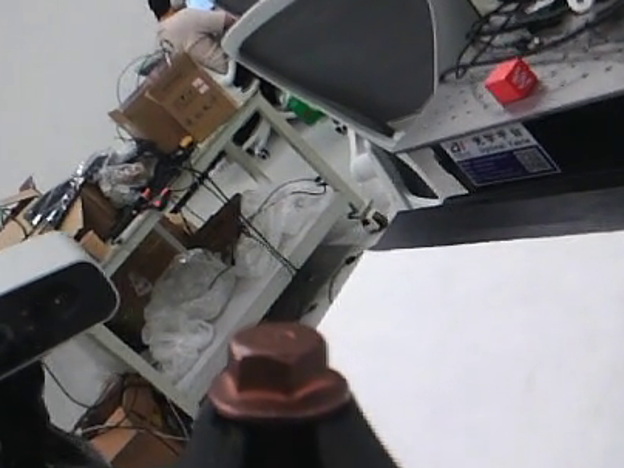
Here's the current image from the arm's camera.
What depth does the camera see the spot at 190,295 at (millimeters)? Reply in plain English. The spot at 190,295 lies at roughly 1931 mm from the camera.
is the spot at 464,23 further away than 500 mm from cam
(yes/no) yes
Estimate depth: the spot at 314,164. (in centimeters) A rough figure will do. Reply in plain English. The distance between the lens and the spot at 314,164 is 195 cm.
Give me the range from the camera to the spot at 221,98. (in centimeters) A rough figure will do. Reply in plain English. The depth of the spot at 221,98 is 182 cm.
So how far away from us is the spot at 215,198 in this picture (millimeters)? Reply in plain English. The range from the camera to the spot at 215,198 is 2159 mm.
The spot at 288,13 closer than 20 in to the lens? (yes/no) no
